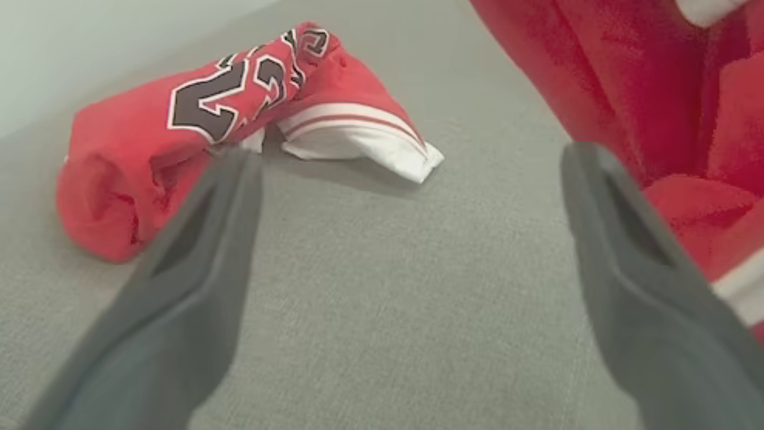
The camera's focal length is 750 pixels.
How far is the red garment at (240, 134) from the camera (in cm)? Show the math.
Actual size ≈ 21.7 cm
Edge pixels: (57, 183), (388, 95)
Size in the image = √((388 − 57)² + (183 − 95)²) = 342 px
Depth = focal length × actual size / size in the image = 750 × 21.7 / 342 = 47.6 cm
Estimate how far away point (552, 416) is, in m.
0.373
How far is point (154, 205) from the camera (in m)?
0.421
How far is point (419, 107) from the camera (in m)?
0.645
